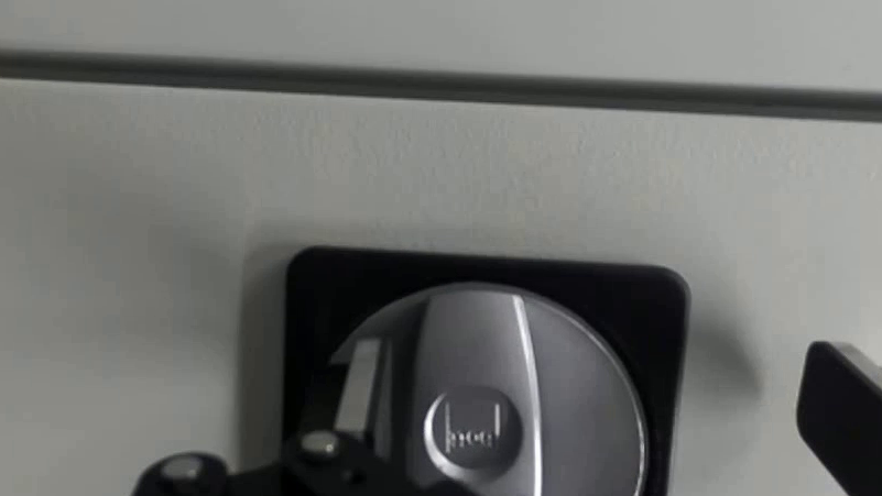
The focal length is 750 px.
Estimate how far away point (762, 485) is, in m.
0.170
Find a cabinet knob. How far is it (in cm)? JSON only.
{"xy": [509, 406], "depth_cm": 15.5}
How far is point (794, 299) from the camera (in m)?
0.164
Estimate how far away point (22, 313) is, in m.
0.171
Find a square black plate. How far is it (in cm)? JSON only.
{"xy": [653, 300], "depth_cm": 16.0}
